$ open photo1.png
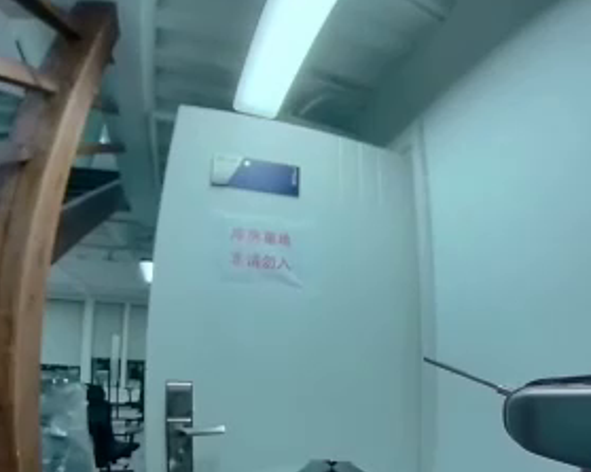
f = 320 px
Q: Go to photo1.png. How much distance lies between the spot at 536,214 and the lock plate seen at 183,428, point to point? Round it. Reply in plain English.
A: The actual distance between the spot at 536,214 and the lock plate seen at 183,428 is close to 1.07 metres.
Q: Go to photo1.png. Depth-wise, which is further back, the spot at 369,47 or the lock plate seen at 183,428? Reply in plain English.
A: Of the pair the spot at 369,47 and the lock plate seen at 183,428, the one farther out is the spot at 369,47.
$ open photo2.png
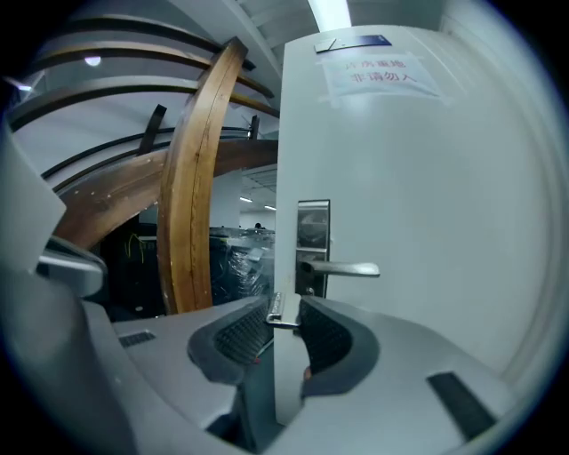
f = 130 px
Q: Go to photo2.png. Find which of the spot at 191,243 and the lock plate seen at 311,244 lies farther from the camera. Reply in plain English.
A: In terms of distance to the camera, between the spot at 191,243 and the lock plate seen at 311,244 the larger belongs to the spot at 191,243.
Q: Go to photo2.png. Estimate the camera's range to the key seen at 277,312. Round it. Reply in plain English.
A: Looking through the camera, the key seen at 277,312 is about 0.10 metres away.
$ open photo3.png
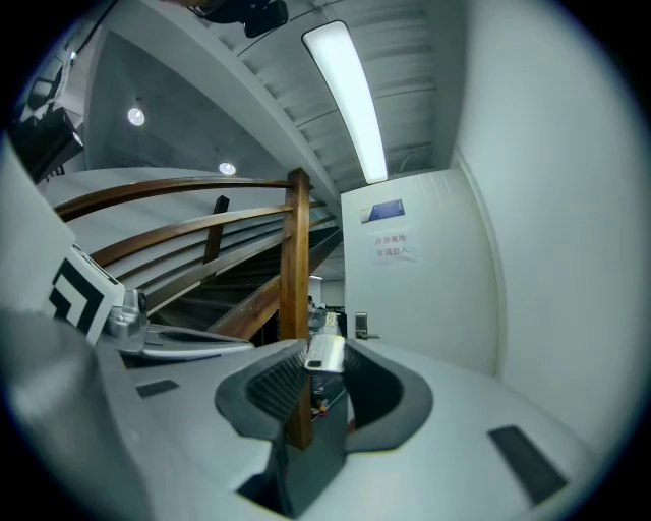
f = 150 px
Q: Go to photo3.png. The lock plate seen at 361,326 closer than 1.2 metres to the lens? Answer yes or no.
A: yes
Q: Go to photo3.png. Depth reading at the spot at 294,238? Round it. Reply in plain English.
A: The z-distance from the camera to the spot at 294,238 is 1.06 metres.
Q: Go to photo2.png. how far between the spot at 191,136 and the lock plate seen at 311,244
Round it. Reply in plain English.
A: distance from the spot at 191,136 to the lock plate seen at 311,244 is roughly 0.52 metres
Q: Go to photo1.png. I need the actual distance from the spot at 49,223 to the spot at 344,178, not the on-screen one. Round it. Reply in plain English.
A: The spot at 49,223 and the spot at 344,178 are 0.90 metres apart.
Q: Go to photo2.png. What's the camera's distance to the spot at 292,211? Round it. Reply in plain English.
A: Along the camera's viewing axis, the spot at 292,211 is 0.30 metres out.
